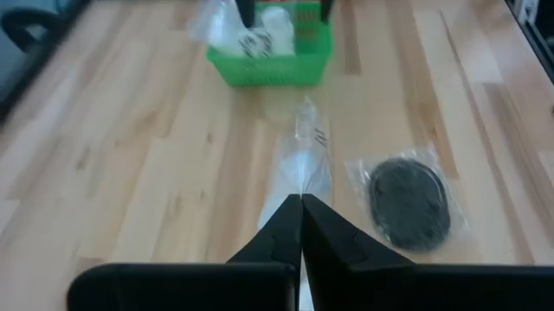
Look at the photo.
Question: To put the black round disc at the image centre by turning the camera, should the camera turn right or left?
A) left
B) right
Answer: B) right

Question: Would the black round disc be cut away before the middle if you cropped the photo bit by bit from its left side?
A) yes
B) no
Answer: B) no

